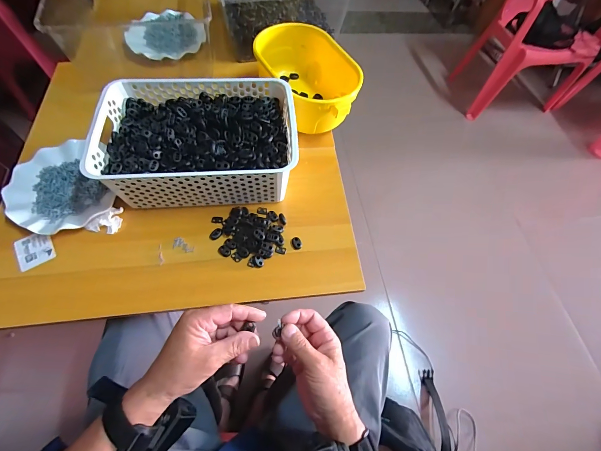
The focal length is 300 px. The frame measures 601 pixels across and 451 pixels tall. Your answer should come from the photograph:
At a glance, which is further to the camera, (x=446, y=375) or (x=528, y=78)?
(x=528, y=78)

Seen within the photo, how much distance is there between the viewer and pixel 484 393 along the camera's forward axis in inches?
39.63

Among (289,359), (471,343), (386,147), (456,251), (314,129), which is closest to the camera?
(289,359)

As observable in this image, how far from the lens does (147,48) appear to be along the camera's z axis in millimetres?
693

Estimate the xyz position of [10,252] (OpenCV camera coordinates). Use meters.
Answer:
(-0.456, 0.042, 0.464)

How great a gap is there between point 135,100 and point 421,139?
3.969 ft

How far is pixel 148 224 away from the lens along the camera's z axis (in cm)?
50.0

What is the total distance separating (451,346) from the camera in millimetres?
1123

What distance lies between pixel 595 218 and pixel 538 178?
36.4 cm

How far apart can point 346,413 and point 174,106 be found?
0.538 meters

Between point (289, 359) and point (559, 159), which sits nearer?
point (289, 359)

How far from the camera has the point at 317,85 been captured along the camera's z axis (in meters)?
0.685

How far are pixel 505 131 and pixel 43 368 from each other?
197.7 cm

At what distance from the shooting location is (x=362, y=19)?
5.772 ft

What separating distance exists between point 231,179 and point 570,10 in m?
1.934

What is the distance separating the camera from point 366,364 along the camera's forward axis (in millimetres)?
469

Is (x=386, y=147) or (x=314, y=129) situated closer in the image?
(x=314, y=129)

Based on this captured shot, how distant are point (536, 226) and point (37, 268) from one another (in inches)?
58.78

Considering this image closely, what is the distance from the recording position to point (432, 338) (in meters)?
1.174

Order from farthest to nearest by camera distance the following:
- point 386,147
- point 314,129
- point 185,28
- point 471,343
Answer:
point 386,147, point 471,343, point 185,28, point 314,129

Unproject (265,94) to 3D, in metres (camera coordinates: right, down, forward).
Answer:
(-0.064, -0.240, 0.543)

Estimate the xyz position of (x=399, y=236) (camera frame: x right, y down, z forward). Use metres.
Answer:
(0.445, 0.047, 1.321)

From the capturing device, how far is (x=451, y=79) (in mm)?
1618
